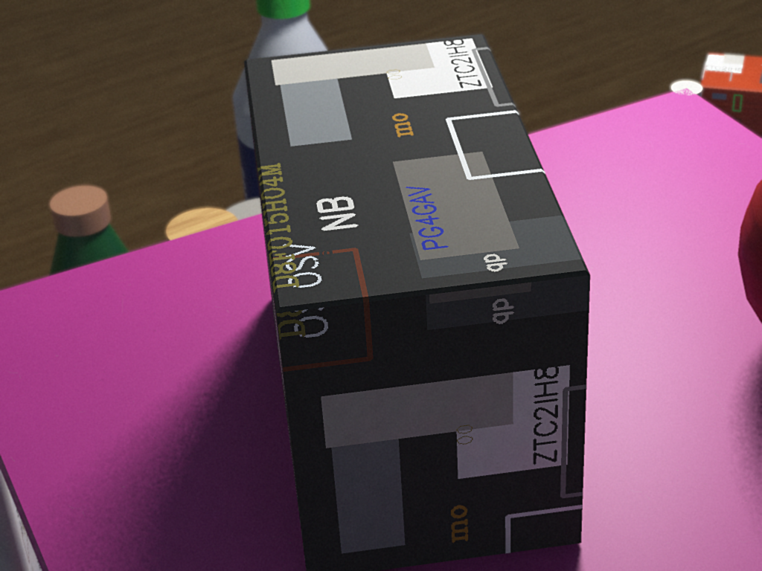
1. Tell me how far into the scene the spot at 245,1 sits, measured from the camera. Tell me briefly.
About 3059 mm.
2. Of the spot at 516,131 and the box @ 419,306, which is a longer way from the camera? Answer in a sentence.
The farther one is the spot at 516,131.
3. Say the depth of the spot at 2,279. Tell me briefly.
Approximately 2267 mm.
